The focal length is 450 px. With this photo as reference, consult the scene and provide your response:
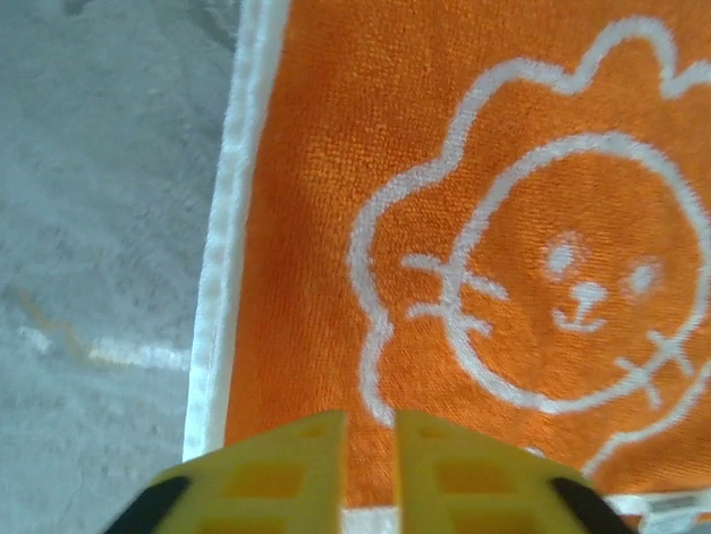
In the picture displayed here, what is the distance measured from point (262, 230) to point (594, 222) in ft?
0.34

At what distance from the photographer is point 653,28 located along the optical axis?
0.13 m

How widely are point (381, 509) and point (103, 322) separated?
105mm

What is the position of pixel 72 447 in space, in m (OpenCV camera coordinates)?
(-0.080, 0.051, 0.126)

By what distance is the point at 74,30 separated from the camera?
0.10 meters

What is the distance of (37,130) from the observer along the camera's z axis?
0.343ft

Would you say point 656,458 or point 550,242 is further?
point 656,458

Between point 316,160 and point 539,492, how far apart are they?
0.09m

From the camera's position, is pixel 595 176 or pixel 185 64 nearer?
pixel 185 64

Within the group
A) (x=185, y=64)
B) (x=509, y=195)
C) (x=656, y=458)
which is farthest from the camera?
(x=656, y=458)

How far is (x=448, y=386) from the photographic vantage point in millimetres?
143

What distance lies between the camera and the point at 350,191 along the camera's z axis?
0.387ft

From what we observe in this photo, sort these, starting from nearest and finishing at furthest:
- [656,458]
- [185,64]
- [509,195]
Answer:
[185,64], [509,195], [656,458]

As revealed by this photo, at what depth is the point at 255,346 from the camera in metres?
0.12

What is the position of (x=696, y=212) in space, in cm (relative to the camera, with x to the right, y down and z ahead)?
(11.9, -1.9, 15.1)

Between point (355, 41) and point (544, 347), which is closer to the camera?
point (355, 41)

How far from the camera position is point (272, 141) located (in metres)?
0.11

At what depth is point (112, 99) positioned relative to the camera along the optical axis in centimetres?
10.7

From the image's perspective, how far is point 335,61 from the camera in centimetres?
11.1

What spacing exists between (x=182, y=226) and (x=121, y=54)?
4.2 cm

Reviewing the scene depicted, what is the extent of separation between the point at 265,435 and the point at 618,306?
130mm

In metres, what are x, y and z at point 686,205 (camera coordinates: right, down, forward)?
(0.113, -0.021, 0.149)

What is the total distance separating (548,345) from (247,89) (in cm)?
12.2
